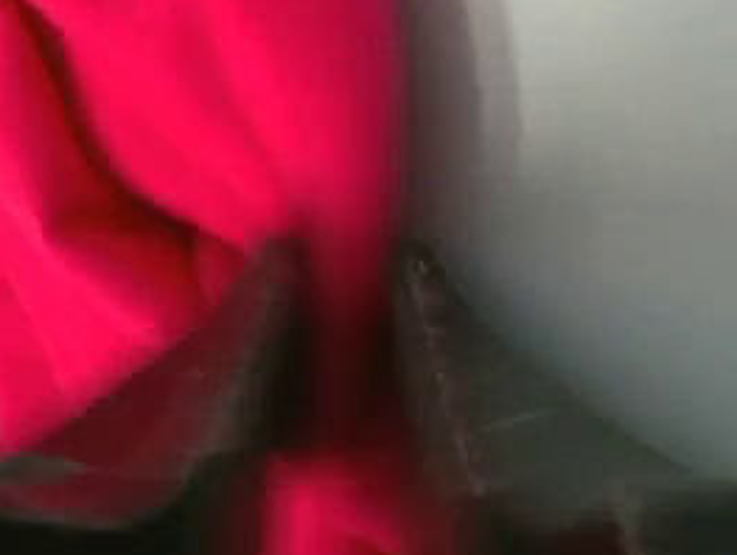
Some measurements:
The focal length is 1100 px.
[request] What's the depth of the spot at (x=51, y=49) in this frame in meters?
[reply] around 0.161 m
[request] What's the depth of the spot at (x=676, y=1) in this frame in meters?
[reply] around 0.117 m
[request] What's the depth of the spot at (x=141, y=116) in this frame in meters?
[reply] around 0.154 m
[request] What's the depth of the spot at (x=329, y=26) in this frame in meters?
[reply] around 0.144 m
